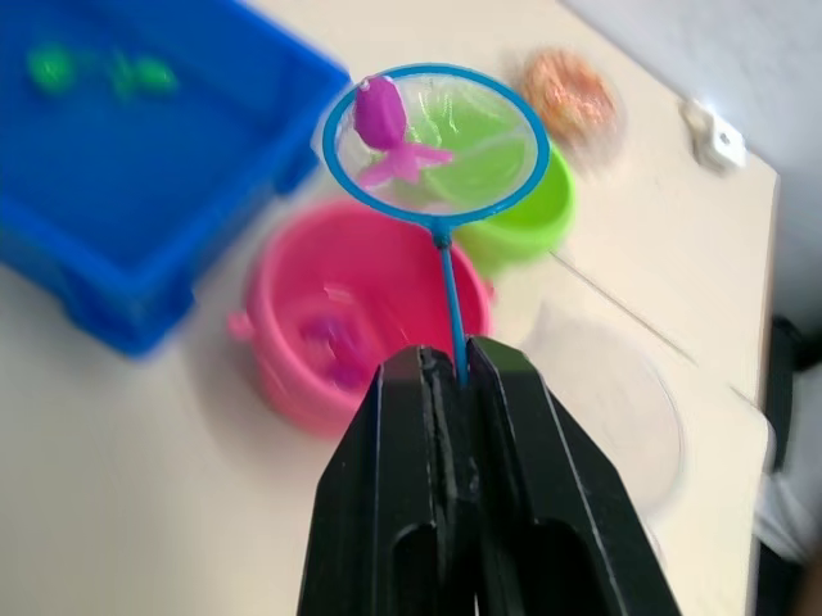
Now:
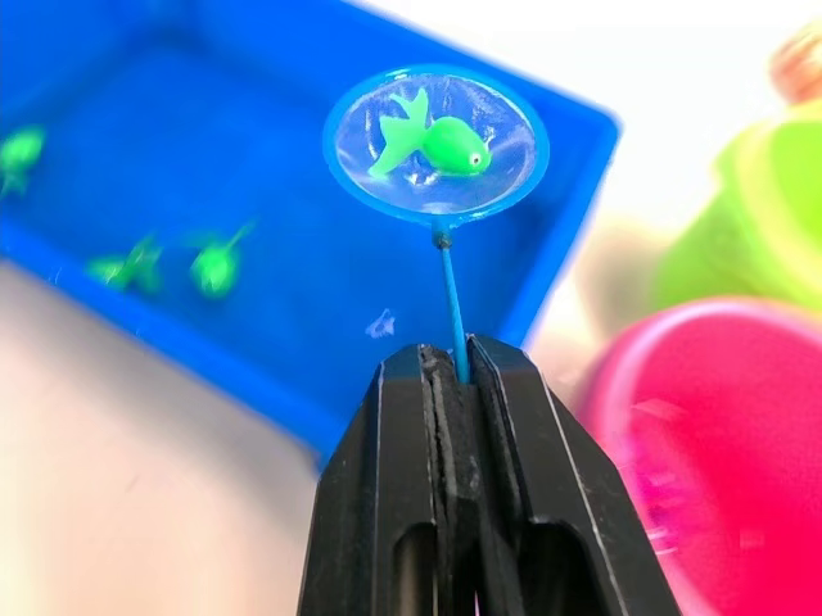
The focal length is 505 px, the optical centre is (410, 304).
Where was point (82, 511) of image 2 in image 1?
out of view
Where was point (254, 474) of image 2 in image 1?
[47, 307]
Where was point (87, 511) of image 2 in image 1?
out of view
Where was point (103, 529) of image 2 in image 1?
out of view
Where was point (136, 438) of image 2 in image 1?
out of view
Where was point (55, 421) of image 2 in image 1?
out of view
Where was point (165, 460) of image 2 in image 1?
out of view
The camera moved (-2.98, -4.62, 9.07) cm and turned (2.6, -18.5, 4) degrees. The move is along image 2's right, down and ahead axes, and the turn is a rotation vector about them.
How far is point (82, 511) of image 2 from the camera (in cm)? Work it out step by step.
Same point in image 1: out of view, so can't triangulate
Depth ≈ 19.7 cm
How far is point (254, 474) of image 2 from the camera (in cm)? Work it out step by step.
Same point in image 1: (47, 307)
Lens distortion: small
Corrected for the turn = (47, 307) rotated by (-2.6, 18.5, -4) degrees = (255, 344)
Shift in y = 344 - 474 = -130 px
Pixels from centre = 344 - 304 = 40 px
Depth = (focal length * move down - pixels from centre * move ahead) / shift = (505 * (-4.62) - 40 * 9.07) / (-130) = (-2333.1 - 362.8) / (-130) = -2695.9 / (-130) = 20.7 cm
